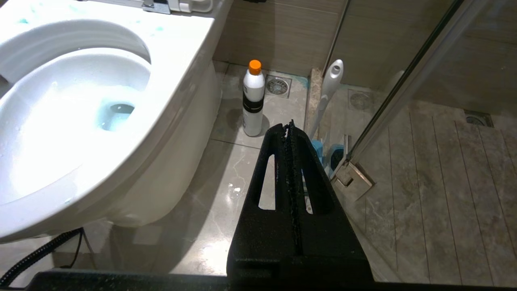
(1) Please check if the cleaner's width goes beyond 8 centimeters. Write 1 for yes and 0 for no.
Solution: 0
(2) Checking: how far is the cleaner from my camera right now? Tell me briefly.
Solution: I'd estimate 69.7 centimeters.
